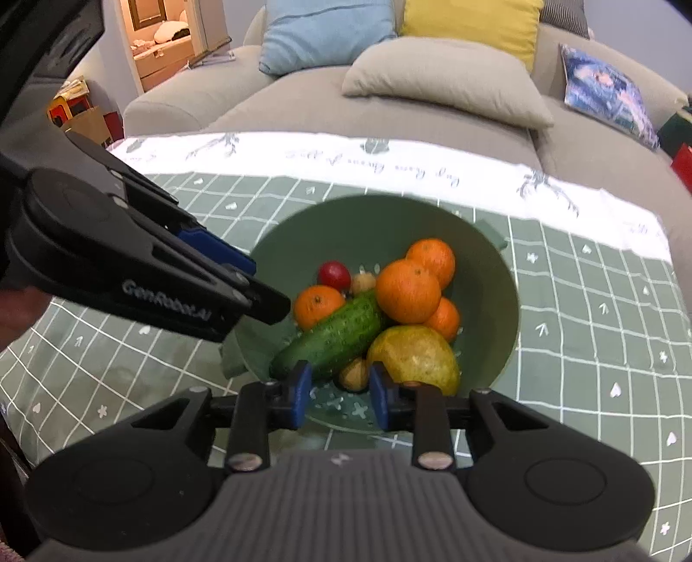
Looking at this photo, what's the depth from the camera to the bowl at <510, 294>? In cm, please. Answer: About 20.2 cm from the camera.
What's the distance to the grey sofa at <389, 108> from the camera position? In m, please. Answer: The camera is 0.565 m from the grey sofa at <389, 108>.
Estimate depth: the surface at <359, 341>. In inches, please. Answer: It's about 8.7 in away.
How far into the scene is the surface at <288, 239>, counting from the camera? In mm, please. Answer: About 259 mm from the camera.
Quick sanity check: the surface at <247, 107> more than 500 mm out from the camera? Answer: Yes.
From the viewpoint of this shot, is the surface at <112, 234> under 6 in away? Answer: Yes.
